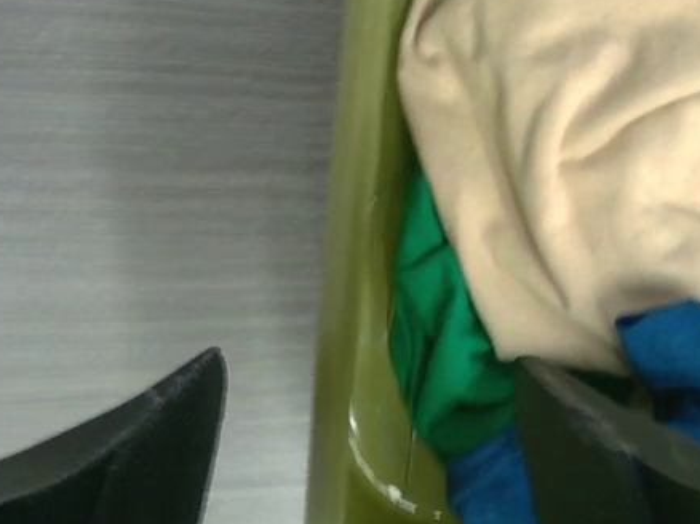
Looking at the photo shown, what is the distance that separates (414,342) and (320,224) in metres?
0.075

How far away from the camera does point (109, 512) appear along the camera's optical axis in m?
0.085

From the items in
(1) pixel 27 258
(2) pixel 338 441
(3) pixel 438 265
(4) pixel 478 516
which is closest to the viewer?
(2) pixel 338 441

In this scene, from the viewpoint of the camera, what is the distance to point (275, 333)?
30.1 centimetres

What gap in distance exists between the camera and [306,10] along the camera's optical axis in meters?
0.283

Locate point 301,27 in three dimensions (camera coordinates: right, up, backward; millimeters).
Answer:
(-21, 104, -284)

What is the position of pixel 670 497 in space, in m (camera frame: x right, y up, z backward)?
(0.037, -0.027, -0.069)

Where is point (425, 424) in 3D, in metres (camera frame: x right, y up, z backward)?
(0.032, -0.067, -0.256)

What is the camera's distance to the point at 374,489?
0.945 ft

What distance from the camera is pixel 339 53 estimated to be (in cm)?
28.7

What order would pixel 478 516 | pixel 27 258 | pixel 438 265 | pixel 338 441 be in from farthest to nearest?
pixel 27 258
pixel 438 265
pixel 478 516
pixel 338 441

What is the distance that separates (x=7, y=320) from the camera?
28.9cm

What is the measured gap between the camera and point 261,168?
0.290m

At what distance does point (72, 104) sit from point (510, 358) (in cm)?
21.6

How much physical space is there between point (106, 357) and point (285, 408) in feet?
0.283

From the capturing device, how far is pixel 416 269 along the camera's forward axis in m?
0.252

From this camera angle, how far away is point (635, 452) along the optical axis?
0.083 m

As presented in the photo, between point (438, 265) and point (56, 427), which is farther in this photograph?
point (56, 427)

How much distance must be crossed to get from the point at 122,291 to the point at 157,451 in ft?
0.668

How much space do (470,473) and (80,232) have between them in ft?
0.649

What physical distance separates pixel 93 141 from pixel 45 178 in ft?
0.087

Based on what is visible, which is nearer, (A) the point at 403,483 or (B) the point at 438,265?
(B) the point at 438,265

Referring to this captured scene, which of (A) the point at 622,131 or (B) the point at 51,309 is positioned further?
(B) the point at 51,309
